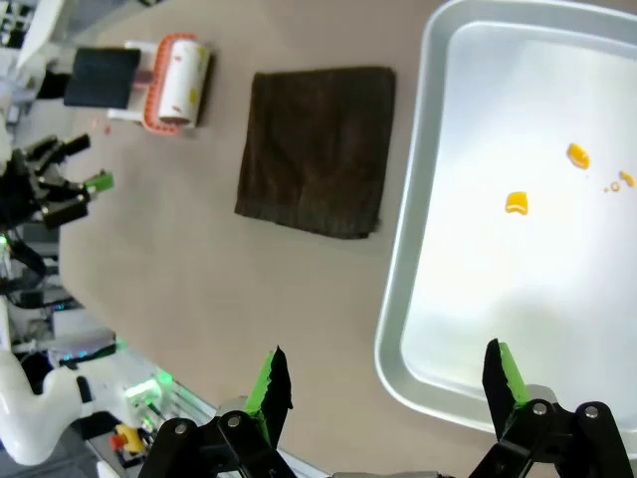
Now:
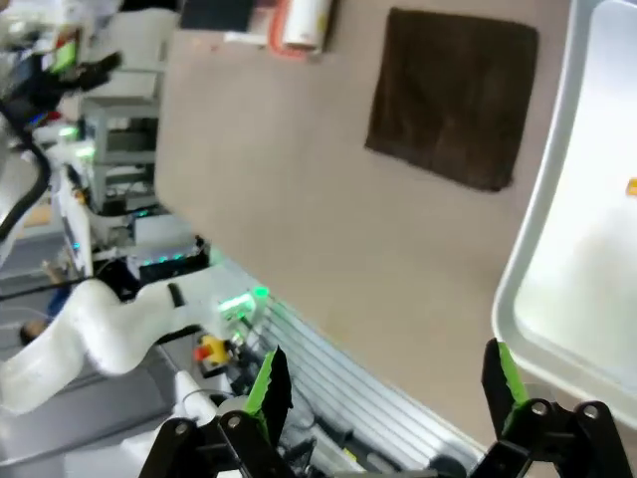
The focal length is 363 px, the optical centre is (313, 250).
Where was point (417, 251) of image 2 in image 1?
[295, 312]
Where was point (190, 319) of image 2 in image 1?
[98, 404]
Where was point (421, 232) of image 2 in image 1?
[296, 292]
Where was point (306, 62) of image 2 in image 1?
[181, 136]
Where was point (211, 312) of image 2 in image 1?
[118, 397]
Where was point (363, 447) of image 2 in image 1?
out of view
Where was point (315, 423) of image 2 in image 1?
out of view
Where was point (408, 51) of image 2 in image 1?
[271, 113]
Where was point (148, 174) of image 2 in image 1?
hidden
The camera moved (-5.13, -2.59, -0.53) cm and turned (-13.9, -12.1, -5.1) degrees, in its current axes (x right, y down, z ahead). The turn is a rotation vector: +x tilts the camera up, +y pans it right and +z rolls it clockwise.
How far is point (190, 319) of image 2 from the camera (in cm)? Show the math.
In image 1: (98, 404)
Lens distortion: too large to triangulate
Depth ≈ 74.0 cm
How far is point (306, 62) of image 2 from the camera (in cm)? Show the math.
In image 1: (181, 136)
Lens distortion: too large to triangulate
Depth ≈ 42.2 cm
